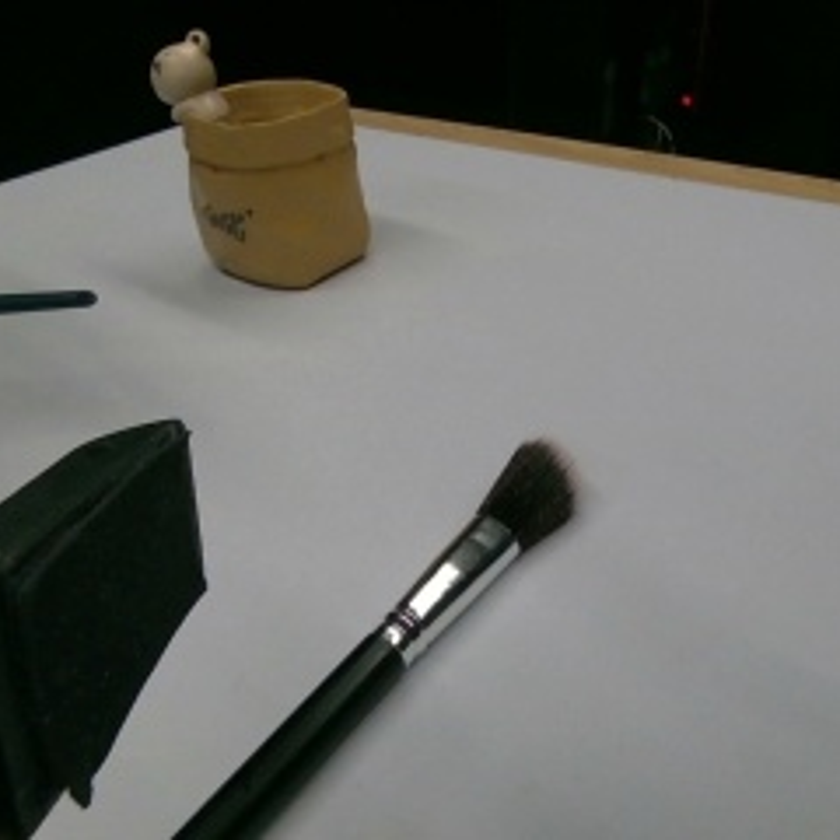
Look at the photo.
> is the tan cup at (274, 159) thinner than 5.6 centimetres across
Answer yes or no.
No
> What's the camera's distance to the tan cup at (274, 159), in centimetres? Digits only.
32.0
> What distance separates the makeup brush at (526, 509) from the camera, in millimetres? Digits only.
207
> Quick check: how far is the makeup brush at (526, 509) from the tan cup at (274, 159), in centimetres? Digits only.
20.1
